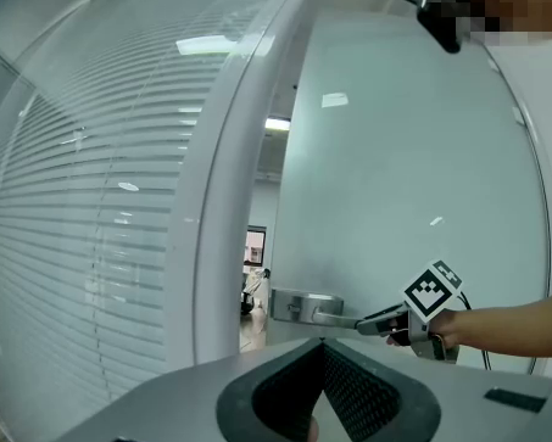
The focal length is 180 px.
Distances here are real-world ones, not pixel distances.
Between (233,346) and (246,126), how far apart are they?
0.282 meters

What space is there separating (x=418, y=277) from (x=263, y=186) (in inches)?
155.04

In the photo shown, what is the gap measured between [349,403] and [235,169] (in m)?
0.238

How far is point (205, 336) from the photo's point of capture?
19.9 cm

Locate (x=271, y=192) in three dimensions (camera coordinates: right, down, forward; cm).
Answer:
(-10.7, -59.1, 393.9)

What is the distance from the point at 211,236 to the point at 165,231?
0.067 meters

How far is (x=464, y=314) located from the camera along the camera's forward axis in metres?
0.173

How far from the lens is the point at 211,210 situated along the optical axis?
0.219 metres

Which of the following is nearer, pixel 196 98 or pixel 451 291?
pixel 451 291

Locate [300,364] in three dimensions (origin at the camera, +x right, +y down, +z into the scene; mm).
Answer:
(9, 70, 72)

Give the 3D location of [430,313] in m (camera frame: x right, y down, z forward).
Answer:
(0.221, 0.130, 0.184)

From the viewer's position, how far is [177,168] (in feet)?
0.778

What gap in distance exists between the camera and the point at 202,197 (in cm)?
22.3

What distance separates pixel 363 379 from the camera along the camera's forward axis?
0.173 ft

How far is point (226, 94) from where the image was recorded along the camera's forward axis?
0.252 metres

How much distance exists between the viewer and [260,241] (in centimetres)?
385.5

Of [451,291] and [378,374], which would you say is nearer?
[378,374]

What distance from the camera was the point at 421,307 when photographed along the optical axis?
0.651ft

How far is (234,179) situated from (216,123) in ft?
0.297

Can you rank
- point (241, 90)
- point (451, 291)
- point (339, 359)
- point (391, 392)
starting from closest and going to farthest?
1. point (391, 392)
2. point (339, 359)
3. point (451, 291)
4. point (241, 90)

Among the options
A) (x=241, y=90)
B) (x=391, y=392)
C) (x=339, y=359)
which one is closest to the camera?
(x=391, y=392)

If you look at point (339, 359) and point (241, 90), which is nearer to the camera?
point (339, 359)

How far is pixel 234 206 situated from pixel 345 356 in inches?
7.44
